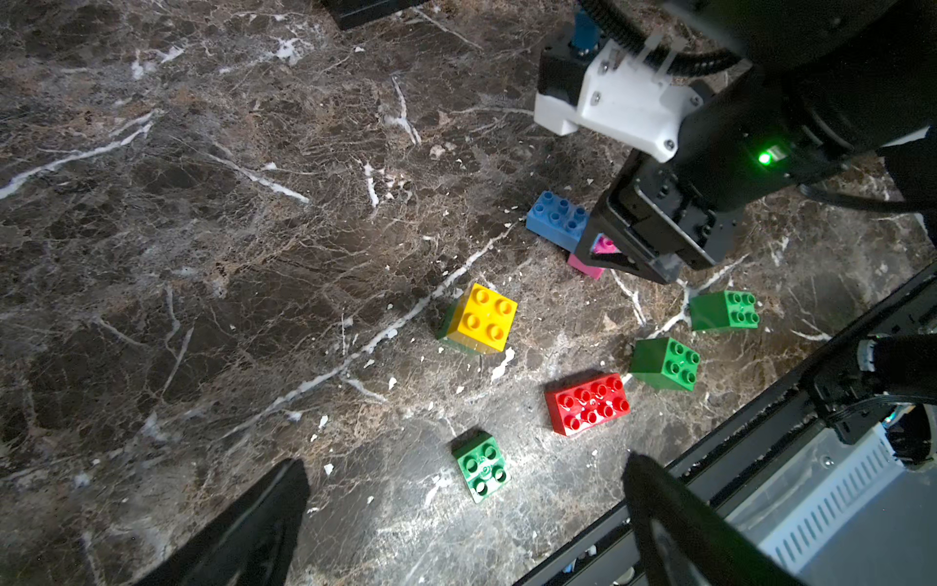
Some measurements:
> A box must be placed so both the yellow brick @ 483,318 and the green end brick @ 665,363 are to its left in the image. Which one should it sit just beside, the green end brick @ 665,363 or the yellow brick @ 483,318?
the green end brick
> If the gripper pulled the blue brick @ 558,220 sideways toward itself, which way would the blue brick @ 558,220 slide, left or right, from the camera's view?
left
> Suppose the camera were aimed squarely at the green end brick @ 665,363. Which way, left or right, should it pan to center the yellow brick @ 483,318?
left
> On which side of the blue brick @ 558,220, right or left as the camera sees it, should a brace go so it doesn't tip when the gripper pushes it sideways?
right
